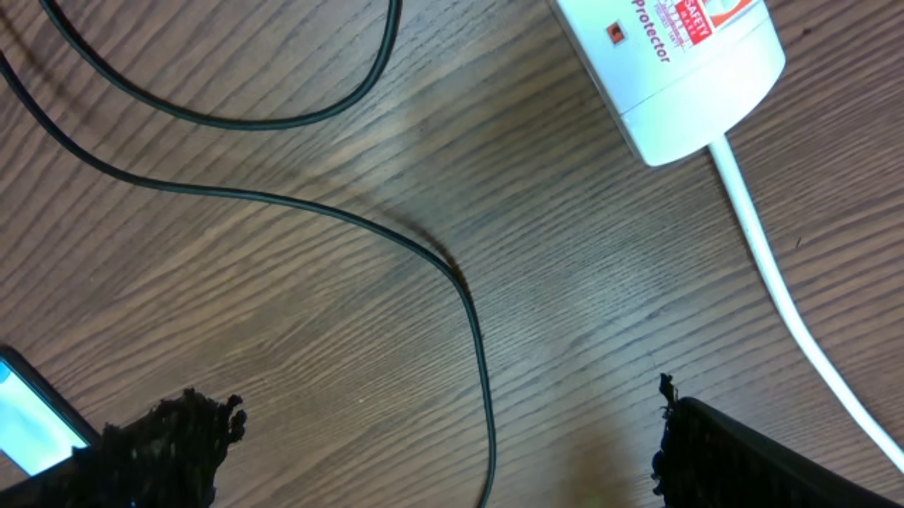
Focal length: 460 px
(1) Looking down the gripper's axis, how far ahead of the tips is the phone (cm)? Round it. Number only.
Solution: 17
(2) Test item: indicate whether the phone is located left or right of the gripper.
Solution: left
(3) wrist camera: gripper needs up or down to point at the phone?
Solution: down
